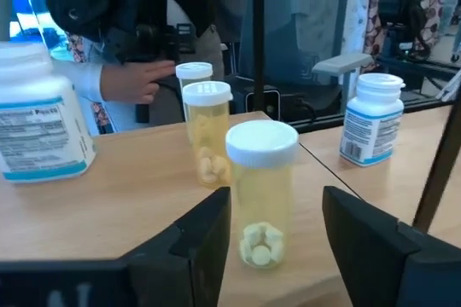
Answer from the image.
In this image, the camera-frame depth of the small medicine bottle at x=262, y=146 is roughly 3.7 inches.
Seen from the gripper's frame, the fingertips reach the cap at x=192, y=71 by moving 2.2 inches left, 1.6 inches up and 4.2 inches forward.
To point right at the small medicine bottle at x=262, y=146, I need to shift 0.3 inches left and 1.0 inches up.
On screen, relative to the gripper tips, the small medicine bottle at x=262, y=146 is higher.
